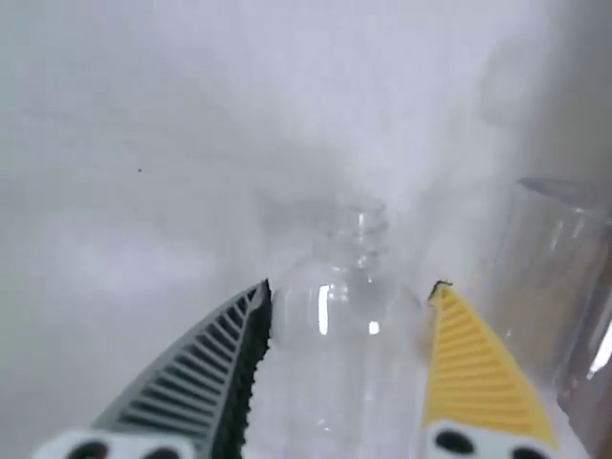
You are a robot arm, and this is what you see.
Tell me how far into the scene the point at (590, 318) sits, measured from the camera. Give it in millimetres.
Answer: 139 millimetres
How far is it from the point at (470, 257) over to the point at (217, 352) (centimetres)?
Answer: 8.2 centimetres
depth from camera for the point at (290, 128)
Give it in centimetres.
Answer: 12.1 centimetres
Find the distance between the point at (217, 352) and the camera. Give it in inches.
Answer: 3.9 inches
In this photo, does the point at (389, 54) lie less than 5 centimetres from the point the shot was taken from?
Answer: no
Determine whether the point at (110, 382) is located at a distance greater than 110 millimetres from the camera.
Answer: yes
